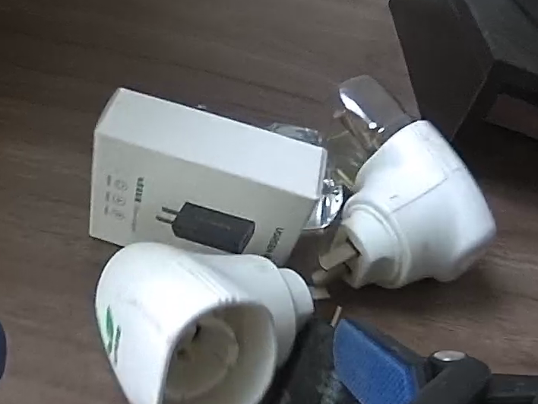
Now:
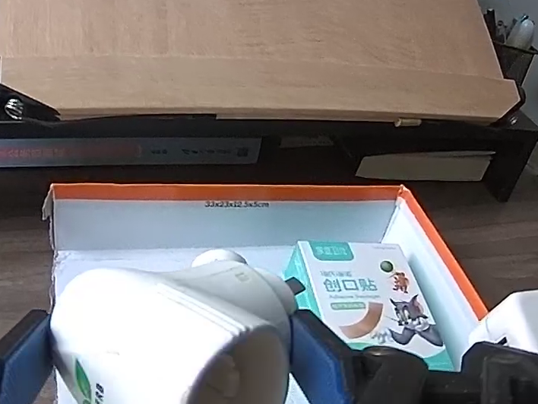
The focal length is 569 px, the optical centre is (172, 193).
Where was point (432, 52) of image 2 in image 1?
out of view
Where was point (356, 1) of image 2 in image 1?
out of view
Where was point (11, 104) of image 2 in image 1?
out of view
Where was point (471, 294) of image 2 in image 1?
out of view
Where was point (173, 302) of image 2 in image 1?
moved
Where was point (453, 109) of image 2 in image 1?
out of view
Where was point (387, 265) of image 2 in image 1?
out of view
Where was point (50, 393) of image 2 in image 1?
out of view
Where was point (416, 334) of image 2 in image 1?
out of view
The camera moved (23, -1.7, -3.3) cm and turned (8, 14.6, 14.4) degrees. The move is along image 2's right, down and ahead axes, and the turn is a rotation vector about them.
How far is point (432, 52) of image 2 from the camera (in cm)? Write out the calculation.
Same point in image 1: out of view, so can't triangulate
Depth by eye ~ 38.7 cm
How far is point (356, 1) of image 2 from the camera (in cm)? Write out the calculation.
Same point in image 1: out of view, so can't triangulate
Depth by eye ~ 38.3 cm
